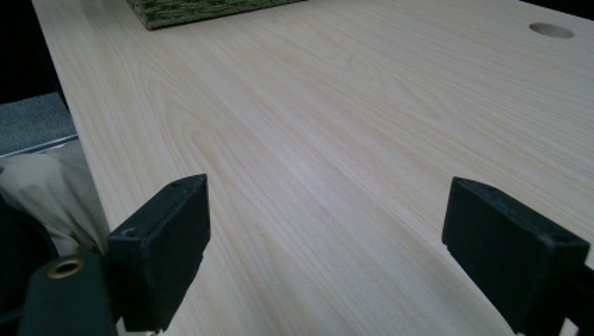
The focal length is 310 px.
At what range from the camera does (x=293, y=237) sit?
0.166 metres

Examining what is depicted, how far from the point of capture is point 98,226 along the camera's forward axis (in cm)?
33.8

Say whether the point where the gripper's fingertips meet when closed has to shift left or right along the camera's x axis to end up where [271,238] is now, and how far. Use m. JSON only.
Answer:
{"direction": "left", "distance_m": 0.023}

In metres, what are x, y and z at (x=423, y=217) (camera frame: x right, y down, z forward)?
(0.074, 0.029, 0.176)

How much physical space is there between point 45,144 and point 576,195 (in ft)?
4.506

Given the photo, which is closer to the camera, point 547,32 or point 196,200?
point 196,200

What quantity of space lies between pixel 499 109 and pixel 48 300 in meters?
0.301

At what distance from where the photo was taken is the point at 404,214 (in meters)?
0.177

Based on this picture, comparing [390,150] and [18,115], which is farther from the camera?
[18,115]

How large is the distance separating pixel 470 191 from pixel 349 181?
10.9 centimetres

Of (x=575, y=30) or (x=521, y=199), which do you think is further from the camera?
(x=575, y=30)

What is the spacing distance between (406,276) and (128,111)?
0.235 meters

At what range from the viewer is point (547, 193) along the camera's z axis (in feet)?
0.625

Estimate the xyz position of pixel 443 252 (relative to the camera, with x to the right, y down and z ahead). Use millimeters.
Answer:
(78, 45, 161)

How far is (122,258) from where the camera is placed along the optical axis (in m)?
0.065

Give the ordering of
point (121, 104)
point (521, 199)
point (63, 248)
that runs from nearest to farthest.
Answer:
point (521, 199)
point (121, 104)
point (63, 248)

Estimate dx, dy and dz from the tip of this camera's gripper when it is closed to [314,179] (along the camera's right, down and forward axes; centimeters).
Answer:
(0.3, 0.1, 8.3)

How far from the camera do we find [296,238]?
166mm

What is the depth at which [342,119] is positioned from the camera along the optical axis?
239 millimetres

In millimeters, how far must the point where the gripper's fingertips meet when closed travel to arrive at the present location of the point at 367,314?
70

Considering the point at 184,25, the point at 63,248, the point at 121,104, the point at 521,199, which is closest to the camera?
the point at 521,199

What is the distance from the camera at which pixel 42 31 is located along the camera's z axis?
35.2 cm

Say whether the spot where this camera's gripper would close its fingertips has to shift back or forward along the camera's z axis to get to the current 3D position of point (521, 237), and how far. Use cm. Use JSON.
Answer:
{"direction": "back", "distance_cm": 4.2}

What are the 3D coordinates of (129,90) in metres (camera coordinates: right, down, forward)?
(-0.147, -0.068, 0.266)

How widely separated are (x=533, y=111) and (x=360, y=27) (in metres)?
0.208

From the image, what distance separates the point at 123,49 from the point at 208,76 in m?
0.114

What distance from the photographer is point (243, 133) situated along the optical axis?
8.90 inches
